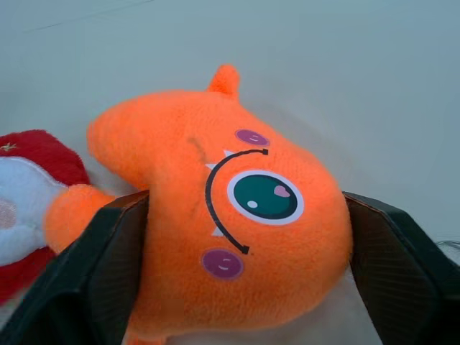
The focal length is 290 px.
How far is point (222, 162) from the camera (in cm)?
8.6
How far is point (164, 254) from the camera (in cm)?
7.8
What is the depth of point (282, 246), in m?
0.073
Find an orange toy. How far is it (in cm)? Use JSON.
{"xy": [248, 247], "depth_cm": 7.3}
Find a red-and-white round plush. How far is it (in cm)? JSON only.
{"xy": [39, 167], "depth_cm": 10.9}
